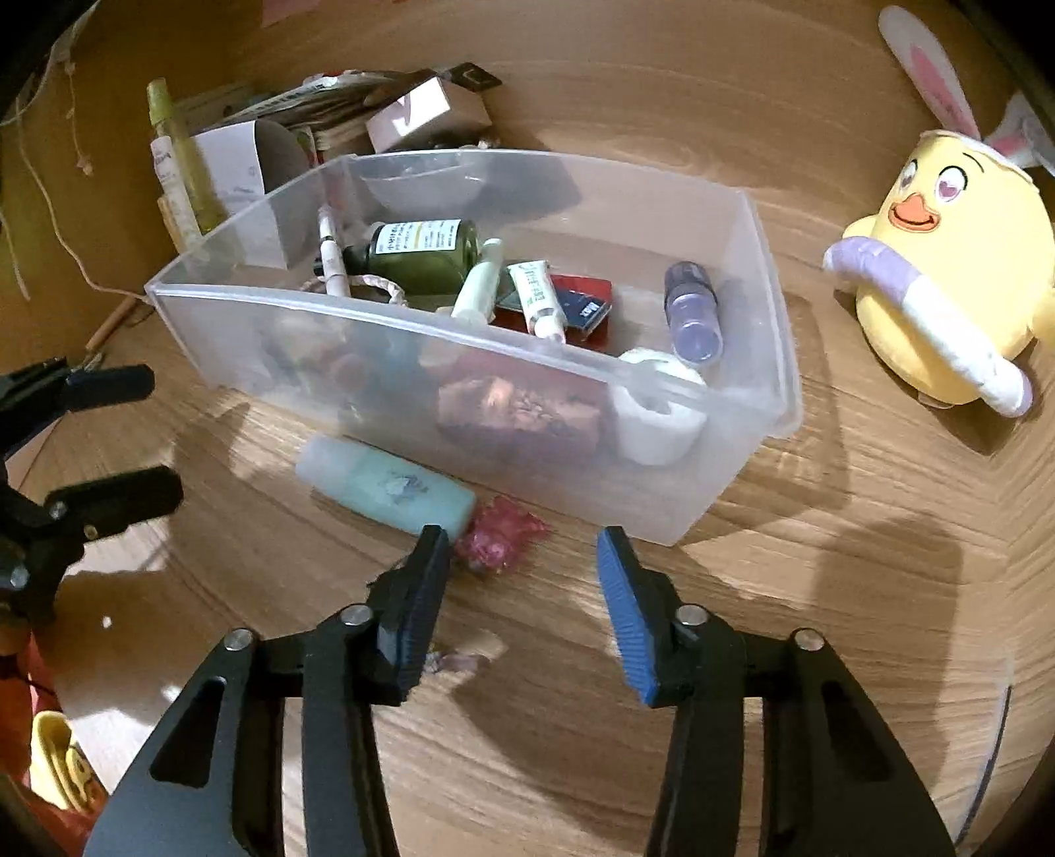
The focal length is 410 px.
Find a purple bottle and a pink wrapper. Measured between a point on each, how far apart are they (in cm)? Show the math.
Purple bottle: at (693, 310), depth ≈ 14.3 cm
Pink wrapper: at (502, 534), depth ≈ 13.0 cm
Gap across the image ≈ 10.9 cm
Depth gap = 14.3 - 13.0 = 1.3 cm
Distance = √(gap across the image² + depth gap²) = √(10.9² + 1.3²) = 11.0 cm
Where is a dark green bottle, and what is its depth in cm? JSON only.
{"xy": [422, 254], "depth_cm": 18.3}
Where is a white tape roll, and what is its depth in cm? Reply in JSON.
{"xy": [660, 422], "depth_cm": 8.4}
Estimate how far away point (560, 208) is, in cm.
20.1
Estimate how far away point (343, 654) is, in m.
0.062
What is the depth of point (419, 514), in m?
0.127
